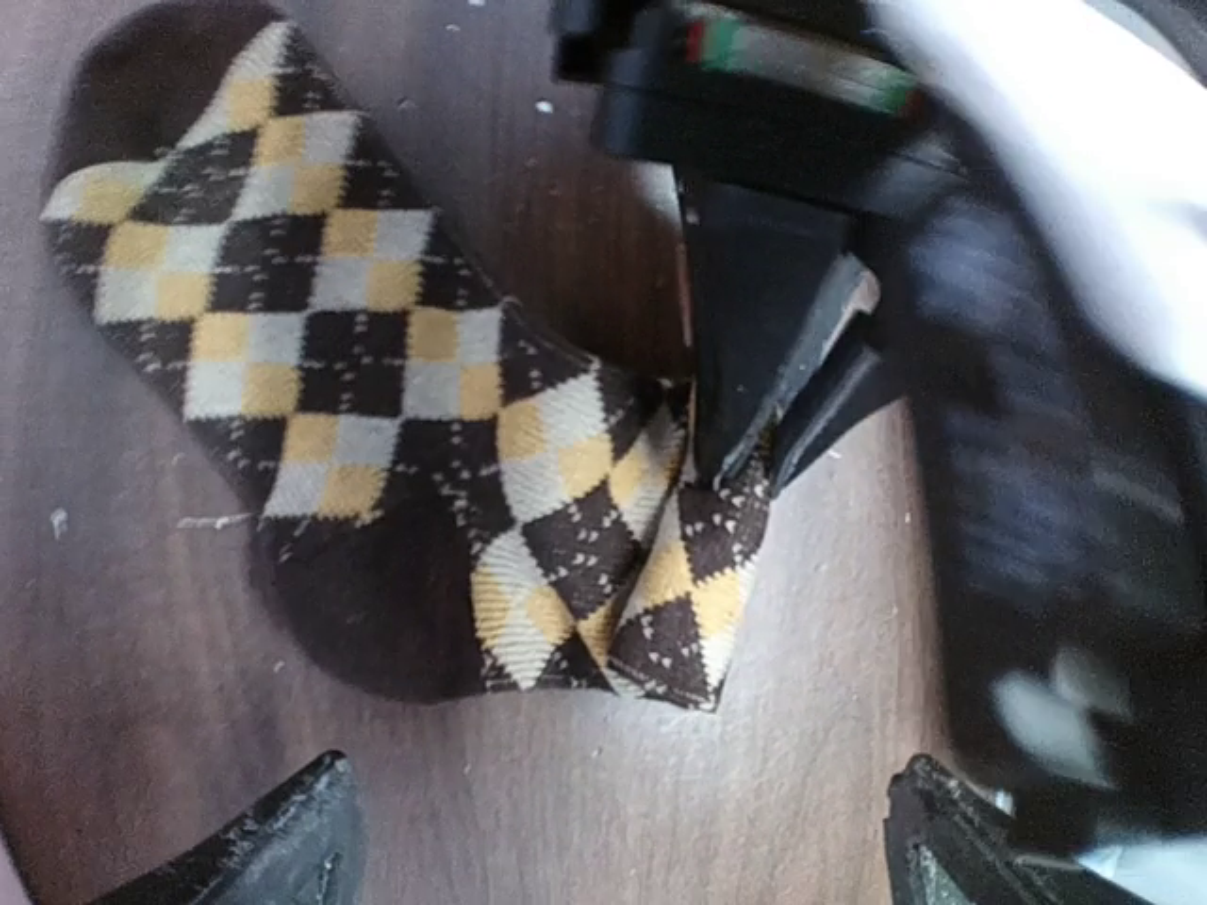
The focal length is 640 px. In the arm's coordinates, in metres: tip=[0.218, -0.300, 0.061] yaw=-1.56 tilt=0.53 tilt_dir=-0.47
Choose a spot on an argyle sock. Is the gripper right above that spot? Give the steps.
Argyle sock: pixel (487, 519)
Spot straight below the gripper: (567, 700)
Error right in the picture ≈ -0.019 m
Error up in the picture ≈ 0.044 m
Picture right, in the arm's axes = (cos(yaw), sin(yaw)) = (cos(-1.56), sin(-1.56)) = (0.011, -1.000)
Picture up, in the arm's axes = (-sin(yaw), cos(yaw)) = (1.000, 0.011)
Move = error right × picture right + error up × picture up = -0.019 × (0.011, -1.000) + 0.044 × (1.000, 0.011) = (0.044, 0.019) m
New position = tip + move = (0.218, -0.300) + (0.044, 0.019) = (0.262, -0.281) m
Length of the move = √(0.044² + 0.019²) = 0.048 m
Lined up (within 0.02 m)? 0.048 ≥ 0.02, so no
